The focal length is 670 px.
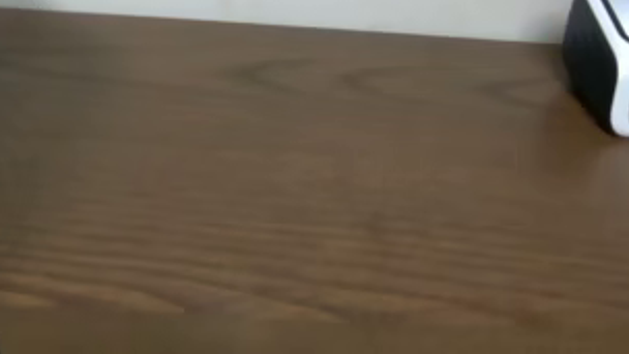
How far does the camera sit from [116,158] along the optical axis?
1.388ft

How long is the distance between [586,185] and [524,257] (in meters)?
0.094

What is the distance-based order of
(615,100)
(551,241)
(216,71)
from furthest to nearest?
(216,71), (615,100), (551,241)

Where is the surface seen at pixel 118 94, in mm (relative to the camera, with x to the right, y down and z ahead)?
(-143, -61, 489)

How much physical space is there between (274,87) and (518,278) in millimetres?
242

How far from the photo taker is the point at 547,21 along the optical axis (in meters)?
0.608

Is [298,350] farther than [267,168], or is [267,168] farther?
[267,168]

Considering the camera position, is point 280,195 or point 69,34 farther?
point 69,34

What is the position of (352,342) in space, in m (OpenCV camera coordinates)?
(0.018, 0.076, 0.317)

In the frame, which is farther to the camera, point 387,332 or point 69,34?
point 69,34

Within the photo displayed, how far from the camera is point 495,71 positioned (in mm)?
564

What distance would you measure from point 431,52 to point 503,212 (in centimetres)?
22.1

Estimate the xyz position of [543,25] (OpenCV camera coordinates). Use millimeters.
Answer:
(211, -140, 610)

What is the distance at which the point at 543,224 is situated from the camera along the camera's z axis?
0.397 m

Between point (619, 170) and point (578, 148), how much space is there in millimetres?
33

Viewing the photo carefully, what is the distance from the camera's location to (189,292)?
0.334 meters

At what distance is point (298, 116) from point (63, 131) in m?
0.160

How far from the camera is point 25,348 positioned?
0.300 m

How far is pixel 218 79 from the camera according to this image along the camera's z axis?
517 millimetres

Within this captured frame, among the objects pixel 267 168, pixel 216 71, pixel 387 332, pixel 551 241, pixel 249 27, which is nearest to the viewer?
pixel 387 332

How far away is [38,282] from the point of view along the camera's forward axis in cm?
33.3

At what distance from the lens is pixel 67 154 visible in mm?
424

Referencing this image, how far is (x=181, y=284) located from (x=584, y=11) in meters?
0.363
